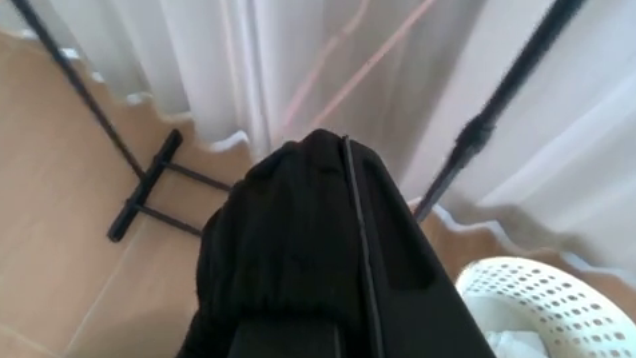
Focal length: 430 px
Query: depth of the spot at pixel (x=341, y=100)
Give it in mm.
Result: About 1042 millimetres.
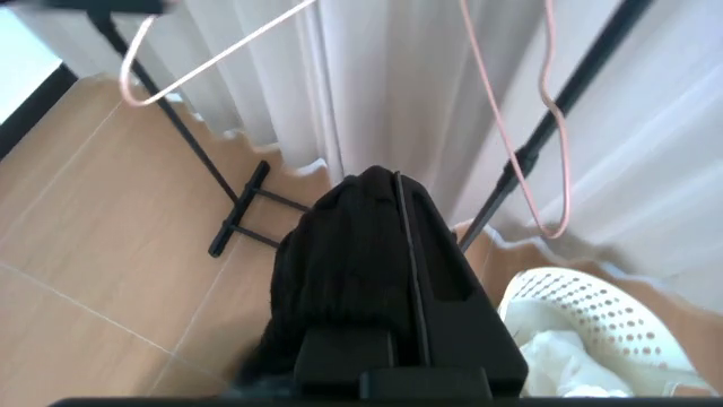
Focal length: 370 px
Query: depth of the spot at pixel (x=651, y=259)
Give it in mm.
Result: About 1030 millimetres.
